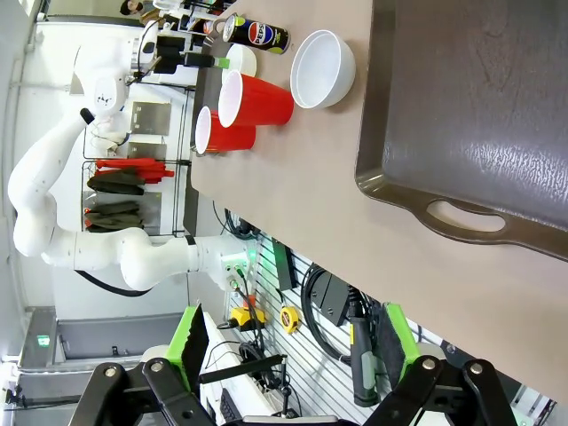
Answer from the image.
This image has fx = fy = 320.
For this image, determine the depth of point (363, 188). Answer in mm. Approx. 362 mm
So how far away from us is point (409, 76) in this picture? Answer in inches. Approx. 12.6 in
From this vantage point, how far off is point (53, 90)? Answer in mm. Approx. 3097 mm
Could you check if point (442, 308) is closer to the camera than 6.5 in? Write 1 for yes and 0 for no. 0
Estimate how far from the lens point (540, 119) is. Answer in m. Approx. 0.198 m
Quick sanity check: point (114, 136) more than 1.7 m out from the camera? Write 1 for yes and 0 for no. 1
